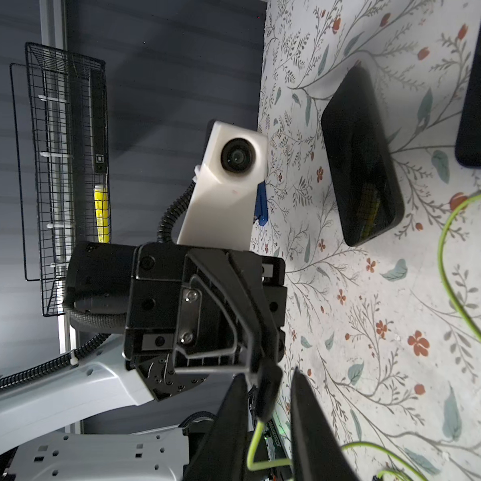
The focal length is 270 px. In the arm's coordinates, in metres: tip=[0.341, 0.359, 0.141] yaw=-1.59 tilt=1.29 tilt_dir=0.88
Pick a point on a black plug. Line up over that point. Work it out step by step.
Black plug: pixel (267, 393)
Where the gripper would land: (273, 390)
Offset right in the picture ≈ 0.000 m
Offset up in the picture ≈ -0.001 m
Picture right, in the arm's axes = (cos(yaw), sin(yaw)) = (cos(-1.59), sin(-1.59)) = (-0.019, -1.000)
Picture up, in the arm's axes = (-sin(yaw), cos(yaw)) = (1.000, -0.019)
Move = offset right × picture right + offset up × picture up = 0.000 × (-0.019, -1.000) + (-0.001) × (1.000, -0.019) = (-0.001, 0.000) m
New position = tip + move = (0.341, 0.359) + (-0.001, 0.000) = (0.340, 0.359) m
Distance to move = √((-0.001)² + 0.000²) = 0.001 m
Lined up already (within 0.02 m)? 0.001 < 0.02, so yes
